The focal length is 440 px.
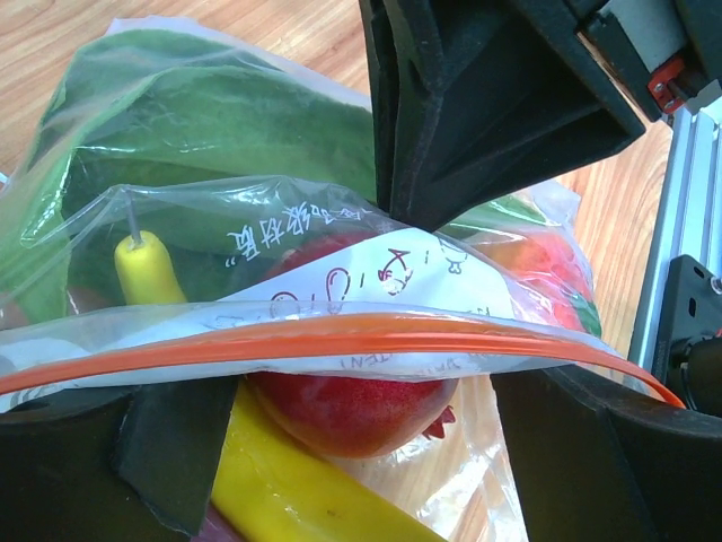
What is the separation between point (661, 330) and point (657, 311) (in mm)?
15

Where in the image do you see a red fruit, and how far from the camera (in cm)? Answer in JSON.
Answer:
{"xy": [339, 412], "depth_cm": 11.3}

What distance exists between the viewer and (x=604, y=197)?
0.319 metres

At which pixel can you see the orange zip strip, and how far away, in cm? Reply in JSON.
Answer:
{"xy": [339, 333], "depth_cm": 7.5}

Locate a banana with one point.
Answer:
(282, 491)

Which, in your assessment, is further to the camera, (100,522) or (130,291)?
(130,291)

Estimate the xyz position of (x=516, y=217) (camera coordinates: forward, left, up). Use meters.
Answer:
(0.173, -0.058, 0.023)

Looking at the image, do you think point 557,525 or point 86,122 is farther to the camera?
point 86,122

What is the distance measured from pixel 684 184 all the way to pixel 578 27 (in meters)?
0.379

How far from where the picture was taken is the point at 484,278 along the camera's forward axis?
0.404ft

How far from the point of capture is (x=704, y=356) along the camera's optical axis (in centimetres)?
25.7

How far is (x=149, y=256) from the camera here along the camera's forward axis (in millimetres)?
124

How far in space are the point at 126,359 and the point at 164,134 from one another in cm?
8.3

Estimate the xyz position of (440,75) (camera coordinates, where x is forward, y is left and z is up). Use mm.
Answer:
(79, -13, 36)

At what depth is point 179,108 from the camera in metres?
0.134

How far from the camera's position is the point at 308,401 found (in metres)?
0.113

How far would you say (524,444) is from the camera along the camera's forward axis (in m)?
0.113

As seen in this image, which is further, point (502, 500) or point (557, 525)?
point (502, 500)

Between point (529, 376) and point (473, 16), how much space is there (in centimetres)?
8.1

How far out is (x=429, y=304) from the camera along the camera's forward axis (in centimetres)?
11.5
